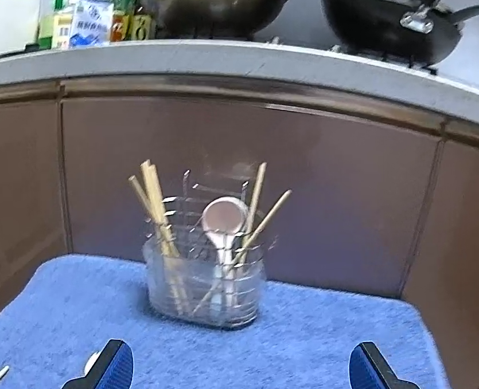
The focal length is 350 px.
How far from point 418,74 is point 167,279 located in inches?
16.32

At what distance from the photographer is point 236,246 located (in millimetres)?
416

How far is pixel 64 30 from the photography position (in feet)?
2.126

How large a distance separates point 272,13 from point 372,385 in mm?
738

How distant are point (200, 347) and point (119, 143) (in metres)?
0.310

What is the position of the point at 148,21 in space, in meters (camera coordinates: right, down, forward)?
(-0.253, -0.501, 0.899)

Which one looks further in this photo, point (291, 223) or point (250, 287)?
point (291, 223)

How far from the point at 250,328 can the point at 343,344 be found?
0.120 metres

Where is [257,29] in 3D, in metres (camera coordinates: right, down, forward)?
(0.038, -0.364, 0.715)

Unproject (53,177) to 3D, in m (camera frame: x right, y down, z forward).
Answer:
(-0.308, -0.037, 0.530)

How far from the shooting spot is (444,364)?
1.772 ft

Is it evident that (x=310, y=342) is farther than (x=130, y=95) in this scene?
No

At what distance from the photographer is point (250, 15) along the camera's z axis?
654 millimetres

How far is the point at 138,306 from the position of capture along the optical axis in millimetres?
439

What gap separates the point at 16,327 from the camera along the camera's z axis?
0.365 metres

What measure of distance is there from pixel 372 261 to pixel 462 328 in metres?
0.245

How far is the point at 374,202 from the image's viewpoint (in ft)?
1.559

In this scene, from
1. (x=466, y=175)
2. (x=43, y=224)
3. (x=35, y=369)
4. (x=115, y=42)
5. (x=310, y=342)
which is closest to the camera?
(x=35, y=369)

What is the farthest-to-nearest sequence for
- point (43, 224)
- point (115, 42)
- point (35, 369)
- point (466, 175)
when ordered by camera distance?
point (115, 42) → point (43, 224) → point (466, 175) → point (35, 369)

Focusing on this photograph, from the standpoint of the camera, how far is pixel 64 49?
455mm

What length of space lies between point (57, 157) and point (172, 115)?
0.209 metres

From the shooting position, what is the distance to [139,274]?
51.2 centimetres

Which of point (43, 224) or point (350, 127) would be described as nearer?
point (350, 127)
